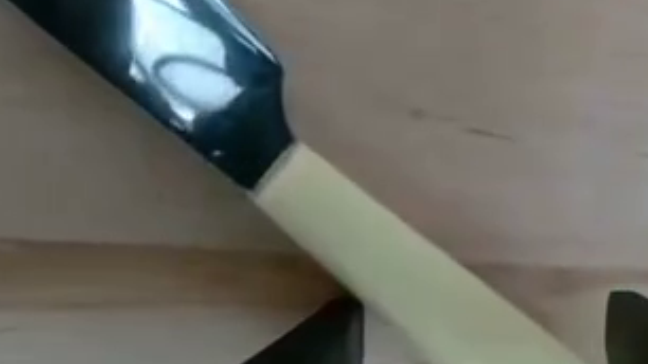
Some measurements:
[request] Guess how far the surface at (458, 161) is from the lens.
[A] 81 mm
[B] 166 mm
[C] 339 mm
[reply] [A]
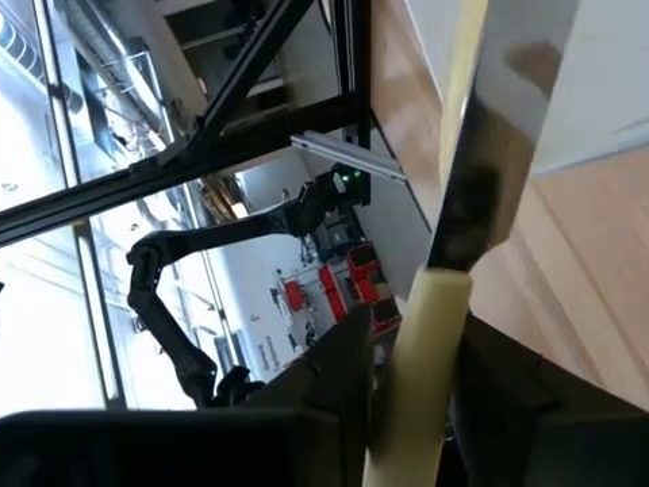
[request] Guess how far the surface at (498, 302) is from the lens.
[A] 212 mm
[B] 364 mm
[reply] [B]
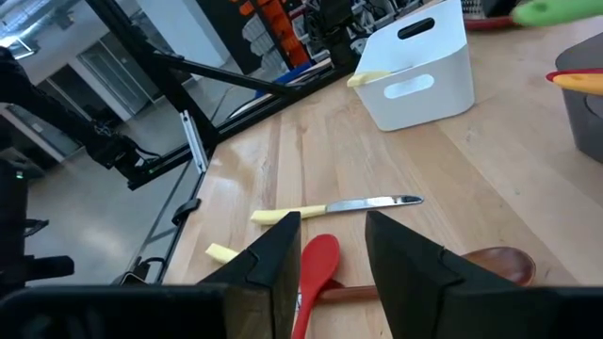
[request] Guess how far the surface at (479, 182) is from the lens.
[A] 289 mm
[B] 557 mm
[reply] [A]
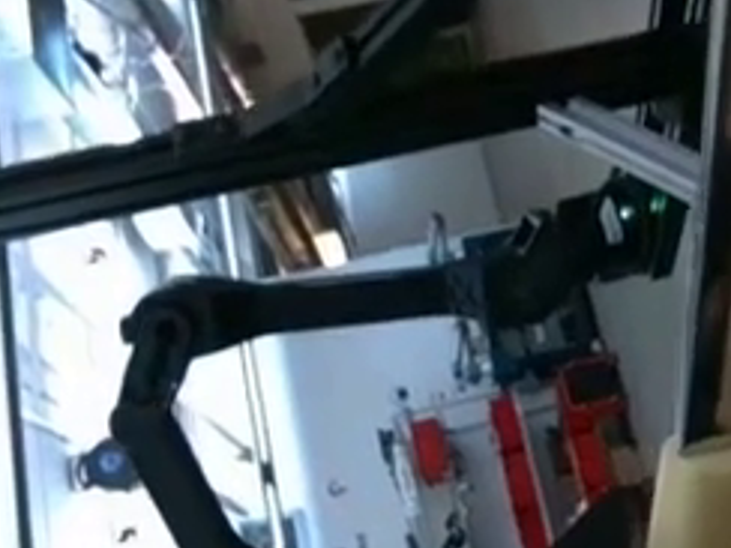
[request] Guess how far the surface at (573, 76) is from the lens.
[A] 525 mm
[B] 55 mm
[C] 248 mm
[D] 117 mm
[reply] [A]
